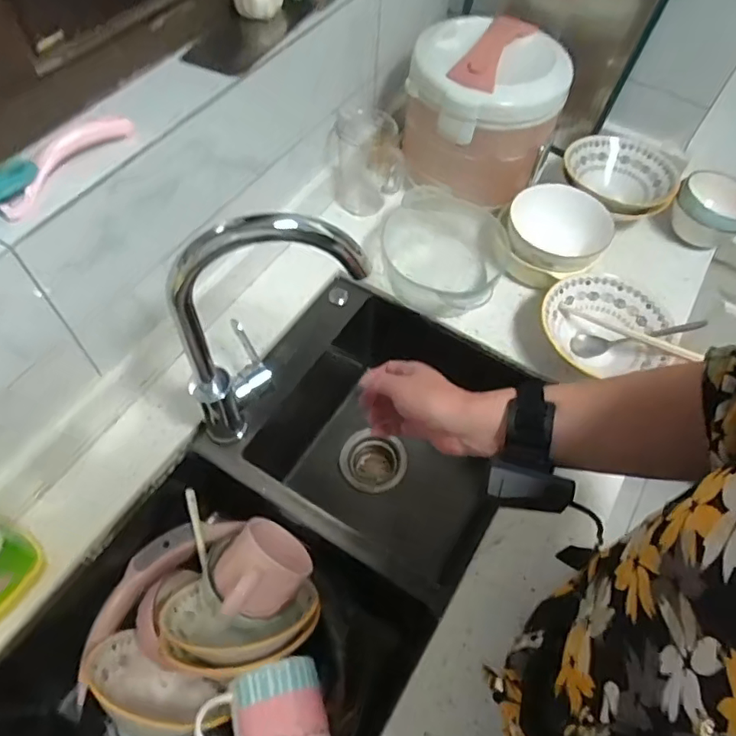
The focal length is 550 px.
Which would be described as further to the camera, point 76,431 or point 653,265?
point 653,265

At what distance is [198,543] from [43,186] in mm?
434

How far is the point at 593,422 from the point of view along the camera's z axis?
439mm

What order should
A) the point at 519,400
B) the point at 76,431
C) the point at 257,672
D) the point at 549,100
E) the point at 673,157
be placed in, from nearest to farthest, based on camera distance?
the point at 519,400 → the point at 257,672 → the point at 76,431 → the point at 549,100 → the point at 673,157

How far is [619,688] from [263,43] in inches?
29.68

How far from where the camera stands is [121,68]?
1.986 feet

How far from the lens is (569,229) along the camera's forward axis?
0.886m

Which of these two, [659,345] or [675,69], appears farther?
[675,69]

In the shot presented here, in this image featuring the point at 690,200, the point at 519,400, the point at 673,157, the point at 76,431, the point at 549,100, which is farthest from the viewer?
the point at 673,157

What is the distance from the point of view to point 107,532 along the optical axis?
656 mm

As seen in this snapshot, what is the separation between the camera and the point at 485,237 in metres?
0.844

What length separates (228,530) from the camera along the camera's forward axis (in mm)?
726

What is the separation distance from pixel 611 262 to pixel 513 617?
546 millimetres

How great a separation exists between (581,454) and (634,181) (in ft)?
2.192

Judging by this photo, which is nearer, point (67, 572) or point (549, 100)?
point (67, 572)

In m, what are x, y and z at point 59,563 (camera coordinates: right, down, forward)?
(-0.341, 0.216, 0.614)

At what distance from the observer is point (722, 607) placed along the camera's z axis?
25.0 centimetres

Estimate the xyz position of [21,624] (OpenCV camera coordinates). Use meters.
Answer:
(-0.362, 0.268, 0.580)

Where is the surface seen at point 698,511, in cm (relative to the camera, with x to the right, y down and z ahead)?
(17.1, 7.4, 28.3)

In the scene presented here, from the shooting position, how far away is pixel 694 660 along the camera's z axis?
0.262 metres

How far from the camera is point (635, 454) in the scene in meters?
0.440

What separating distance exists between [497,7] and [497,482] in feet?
3.607

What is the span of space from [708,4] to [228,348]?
0.869 meters
